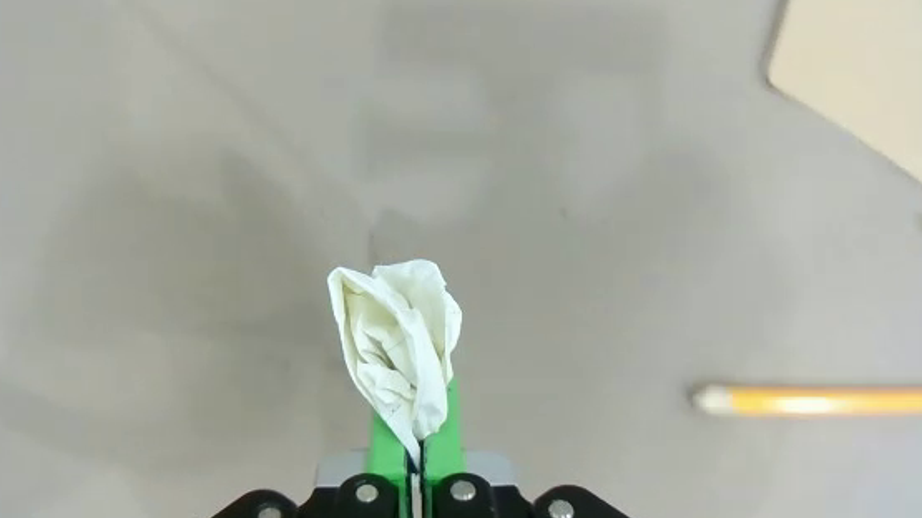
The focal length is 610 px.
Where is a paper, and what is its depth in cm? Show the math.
Position in the image: (399, 317)
Edge pixels: (386, 266), (427, 436)
Size in the image = sqrt((427 - 386)^2 + (436 - 266)^2) = 175 px
Physical size: about 3.7 cm
Distance from the camera = focal length * physical size / size in the image = 610 * 3.7 / 175 = 12.9 cm
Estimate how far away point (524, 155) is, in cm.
16.8
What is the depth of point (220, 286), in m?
0.179
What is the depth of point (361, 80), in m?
0.166
